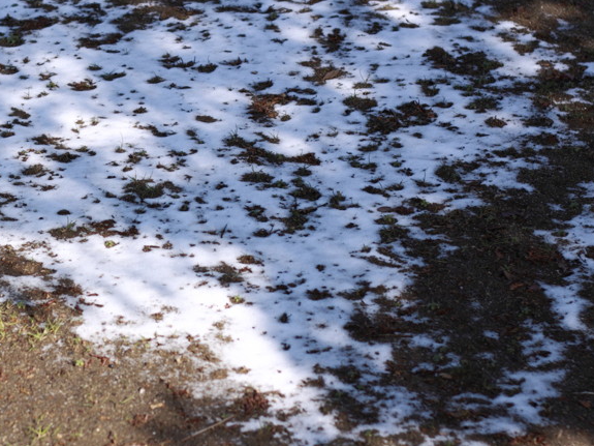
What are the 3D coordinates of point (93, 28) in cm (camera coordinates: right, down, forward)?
(-236, -225, 921)

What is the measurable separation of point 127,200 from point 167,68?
7.90ft

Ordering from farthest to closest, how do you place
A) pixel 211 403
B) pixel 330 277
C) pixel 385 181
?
pixel 385 181 > pixel 330 277 > pixel 211 403

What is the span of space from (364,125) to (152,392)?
3.75 m

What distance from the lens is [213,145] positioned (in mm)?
7359

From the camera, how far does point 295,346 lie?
521 centimetres

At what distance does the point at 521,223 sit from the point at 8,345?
12.5ft

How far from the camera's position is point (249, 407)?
4.74m

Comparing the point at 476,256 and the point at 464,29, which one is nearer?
the point at 476,256

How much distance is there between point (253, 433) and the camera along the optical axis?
457cm

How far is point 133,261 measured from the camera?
5864 mm

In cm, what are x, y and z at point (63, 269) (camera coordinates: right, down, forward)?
(-168, 33, 575)

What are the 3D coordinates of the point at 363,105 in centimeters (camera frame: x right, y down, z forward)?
(64, -115, 795)

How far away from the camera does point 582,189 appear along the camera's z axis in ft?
22.2

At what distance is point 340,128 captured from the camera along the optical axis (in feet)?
25.0

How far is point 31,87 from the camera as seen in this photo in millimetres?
8129

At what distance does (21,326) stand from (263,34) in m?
4.99

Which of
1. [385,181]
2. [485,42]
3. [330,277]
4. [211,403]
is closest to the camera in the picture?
[211,403]

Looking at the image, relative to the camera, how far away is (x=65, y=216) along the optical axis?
6.30 metres

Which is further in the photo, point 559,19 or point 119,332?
point 559,19

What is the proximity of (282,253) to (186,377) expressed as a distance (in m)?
1.43

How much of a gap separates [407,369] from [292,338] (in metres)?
0.74
